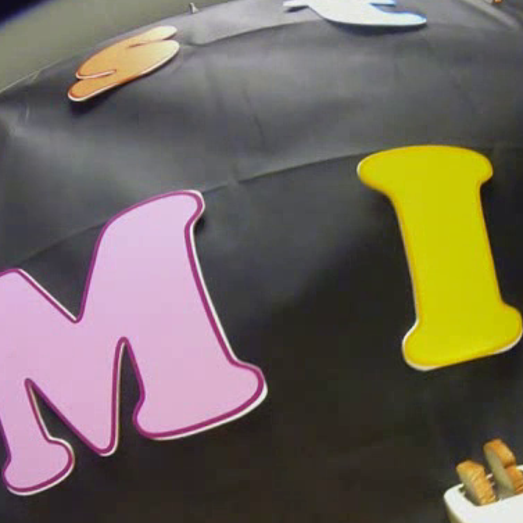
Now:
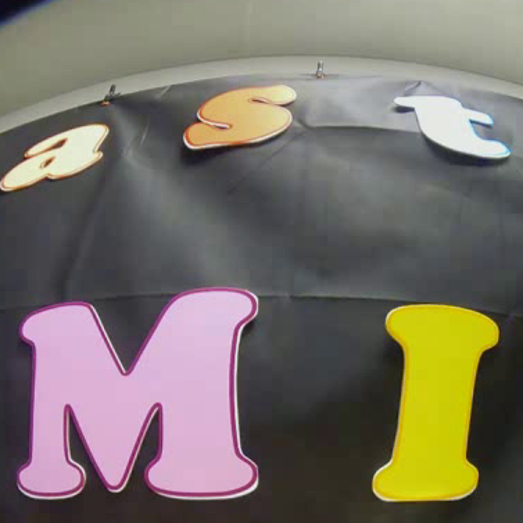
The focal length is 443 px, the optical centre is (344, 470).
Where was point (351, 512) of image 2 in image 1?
[388, 395]
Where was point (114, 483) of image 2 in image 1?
[104, 445]
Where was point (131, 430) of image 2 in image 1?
[103, 379]
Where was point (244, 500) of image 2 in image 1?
[258, 414]
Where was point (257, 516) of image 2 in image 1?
[280, 431]
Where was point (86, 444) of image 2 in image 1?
[60, 413]
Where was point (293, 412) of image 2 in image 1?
[281, 295]
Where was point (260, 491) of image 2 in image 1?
[272, 399]
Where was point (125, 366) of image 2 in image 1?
[74, 313]
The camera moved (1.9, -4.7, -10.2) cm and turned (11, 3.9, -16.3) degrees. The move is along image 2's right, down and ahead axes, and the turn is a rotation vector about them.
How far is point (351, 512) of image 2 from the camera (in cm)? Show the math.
Match in image 1: (388, 395)
Lens distortion: too large to triangulate
Depth ≈ 58.6 cm
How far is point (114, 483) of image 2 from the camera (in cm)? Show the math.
Match in image 1: (104, 445)
Lens distortion: too large to triangulate
Depth ≈ 53.7 cm
